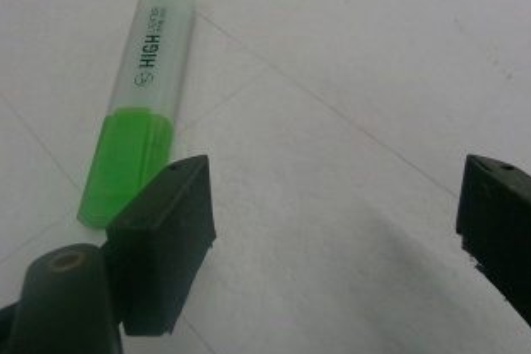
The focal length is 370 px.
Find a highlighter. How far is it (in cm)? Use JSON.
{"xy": [142, 99], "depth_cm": 13.8}
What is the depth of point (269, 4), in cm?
19.0
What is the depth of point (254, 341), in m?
0.11
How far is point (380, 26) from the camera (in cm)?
18.3
